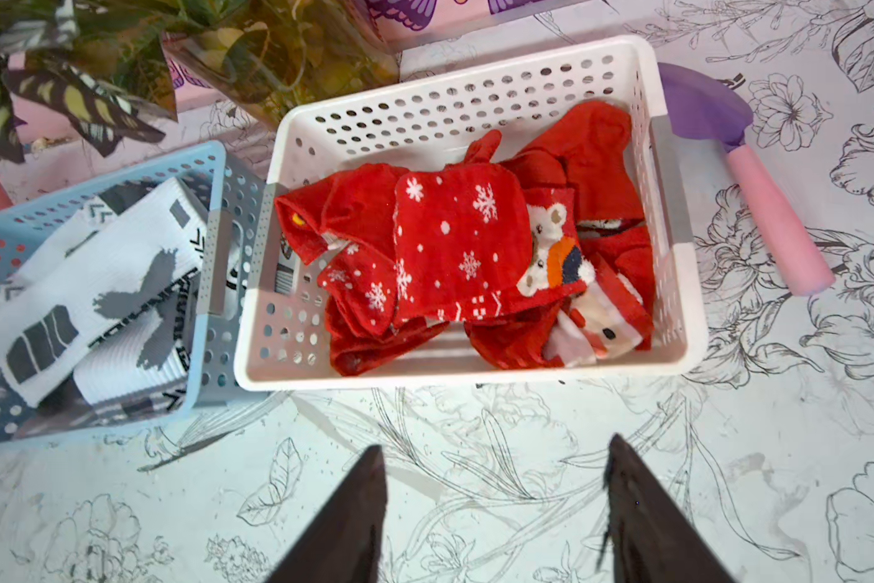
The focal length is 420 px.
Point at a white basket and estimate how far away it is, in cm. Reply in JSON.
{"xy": [413, 124], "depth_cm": 36.2}
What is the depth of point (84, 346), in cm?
33.7
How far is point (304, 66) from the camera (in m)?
0.343
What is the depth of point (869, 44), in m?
0.325
